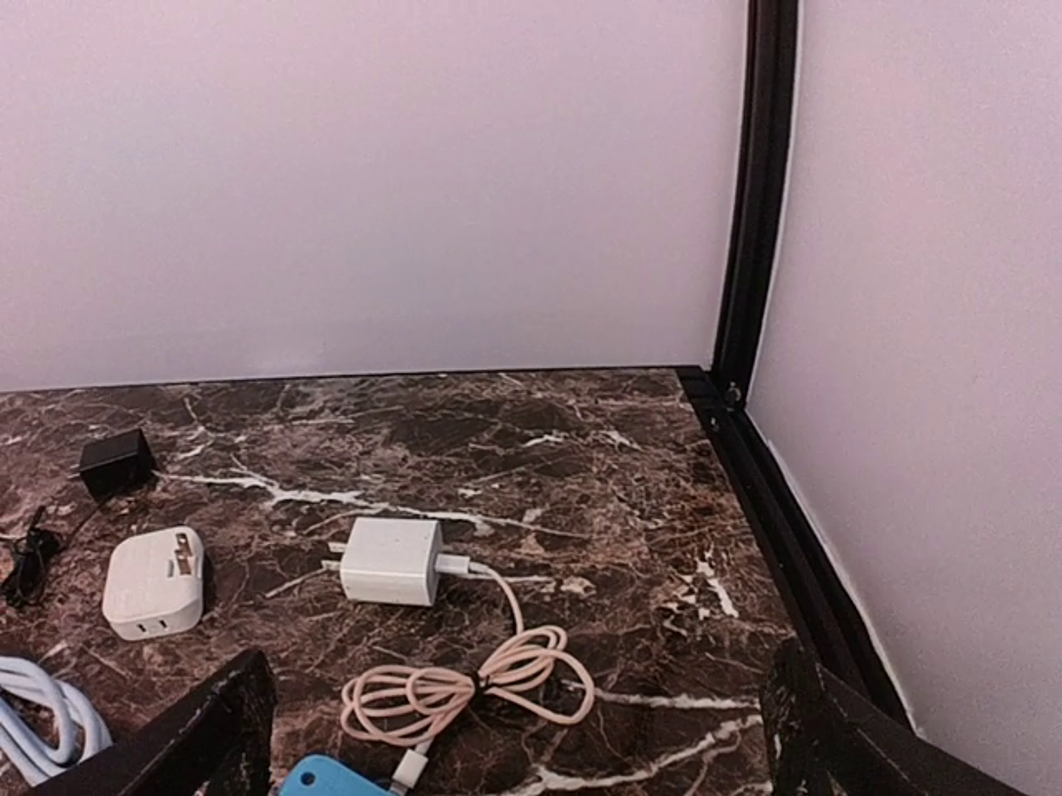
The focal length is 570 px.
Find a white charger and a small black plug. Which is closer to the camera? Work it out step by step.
White charger: pixel (390, 559), depth: about 25.3 cm
Small black plug: pixel (116, 461), depth: about 31.9 cm
Depths: 25.3 < 31.9
Closer: white charger
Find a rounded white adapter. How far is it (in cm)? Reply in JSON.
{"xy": [153, 584], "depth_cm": 24.2}
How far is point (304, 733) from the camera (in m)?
0.200
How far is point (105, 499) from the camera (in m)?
0.311
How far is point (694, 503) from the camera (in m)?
0.321
